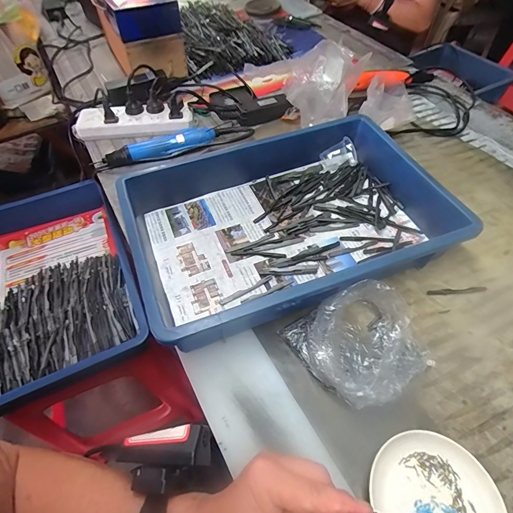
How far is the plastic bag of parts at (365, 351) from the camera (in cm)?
38.5
